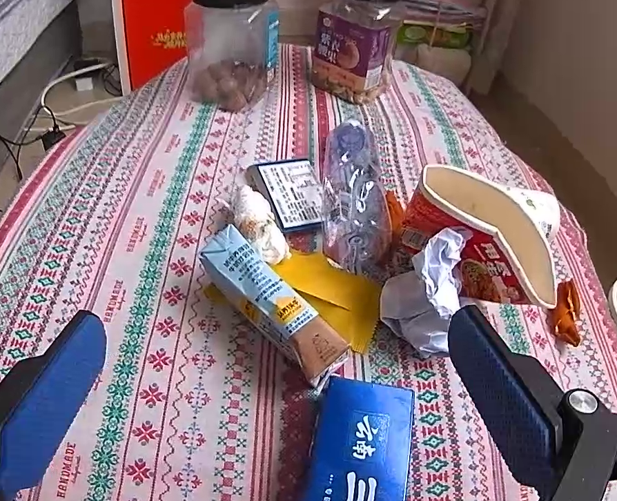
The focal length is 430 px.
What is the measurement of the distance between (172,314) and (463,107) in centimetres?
50.6

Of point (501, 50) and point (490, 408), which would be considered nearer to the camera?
point (490, 408)

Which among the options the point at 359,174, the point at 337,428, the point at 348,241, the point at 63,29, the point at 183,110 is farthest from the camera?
the point at 63,29

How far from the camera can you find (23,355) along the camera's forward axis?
0.27 m

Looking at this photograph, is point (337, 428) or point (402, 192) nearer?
point (337, 428)

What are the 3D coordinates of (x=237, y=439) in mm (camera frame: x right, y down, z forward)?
(-45, 129, 266)

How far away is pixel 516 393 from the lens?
0.08 metres

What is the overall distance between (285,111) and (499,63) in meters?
0.87

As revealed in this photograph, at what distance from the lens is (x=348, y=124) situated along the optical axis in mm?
451

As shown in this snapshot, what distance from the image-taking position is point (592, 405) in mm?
70

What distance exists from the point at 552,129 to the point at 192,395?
109.9 cm

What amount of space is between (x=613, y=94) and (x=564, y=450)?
103.1 centimetres

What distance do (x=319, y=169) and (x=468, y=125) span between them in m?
0.24

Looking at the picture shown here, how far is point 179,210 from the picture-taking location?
395 mm

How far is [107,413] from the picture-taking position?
26.1cm

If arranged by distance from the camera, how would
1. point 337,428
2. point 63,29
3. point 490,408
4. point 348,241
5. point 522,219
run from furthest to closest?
point 63,29
point 348,241
point 522,219
point 337,428
point 490,408

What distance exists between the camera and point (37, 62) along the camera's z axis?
2.685 ft

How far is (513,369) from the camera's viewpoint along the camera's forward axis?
8.6 cm

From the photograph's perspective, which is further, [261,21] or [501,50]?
[501,50]

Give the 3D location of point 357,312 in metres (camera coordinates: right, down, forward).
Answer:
(0.039, 0.050, 0.336)

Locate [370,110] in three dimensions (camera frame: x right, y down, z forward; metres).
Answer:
(0.086, -0.188, 0.550)

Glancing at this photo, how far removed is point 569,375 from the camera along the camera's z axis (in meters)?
0.32

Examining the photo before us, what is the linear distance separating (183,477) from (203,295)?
15.0 centimetres
